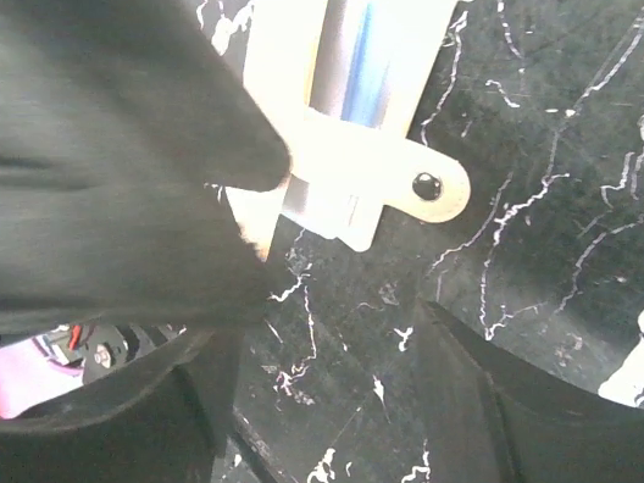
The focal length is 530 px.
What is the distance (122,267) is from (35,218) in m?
0.014

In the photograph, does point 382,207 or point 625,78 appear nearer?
point 625,78

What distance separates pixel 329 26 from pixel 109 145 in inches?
6.09

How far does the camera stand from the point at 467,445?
0.292 feet

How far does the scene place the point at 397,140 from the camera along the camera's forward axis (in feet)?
0.651

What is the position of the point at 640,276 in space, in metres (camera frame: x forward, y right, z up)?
(0.154, 0.095, -0.010)

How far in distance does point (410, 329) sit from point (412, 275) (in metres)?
0.024

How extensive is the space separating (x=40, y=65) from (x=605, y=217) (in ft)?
0.496

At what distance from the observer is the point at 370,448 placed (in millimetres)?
248

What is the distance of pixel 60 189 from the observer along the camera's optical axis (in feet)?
0.245

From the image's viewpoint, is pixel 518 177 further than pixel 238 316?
Yes

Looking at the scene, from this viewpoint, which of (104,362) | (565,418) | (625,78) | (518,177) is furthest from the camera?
(104,362)

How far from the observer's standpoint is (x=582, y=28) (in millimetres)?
149

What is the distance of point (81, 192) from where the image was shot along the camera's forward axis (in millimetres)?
75

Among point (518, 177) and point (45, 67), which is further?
point (518, 177)

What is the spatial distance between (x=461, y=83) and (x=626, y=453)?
15.2 centimetres

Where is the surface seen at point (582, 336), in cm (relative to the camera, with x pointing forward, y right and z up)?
(17.0, 8.5, -3.1)

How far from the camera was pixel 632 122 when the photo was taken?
0.146 m

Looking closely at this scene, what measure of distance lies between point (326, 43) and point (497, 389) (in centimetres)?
16.9

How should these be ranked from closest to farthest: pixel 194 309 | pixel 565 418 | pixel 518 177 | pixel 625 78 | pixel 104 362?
pixel 565 418 < pixel 194 309 < pixel 625 78 < pixel 518 177 < pixel 104 362

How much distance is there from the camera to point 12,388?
622 millimetres

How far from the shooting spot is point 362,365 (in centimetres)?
23.9

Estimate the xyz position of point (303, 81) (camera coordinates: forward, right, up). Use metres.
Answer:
(0.213, -0.008, 0.065)
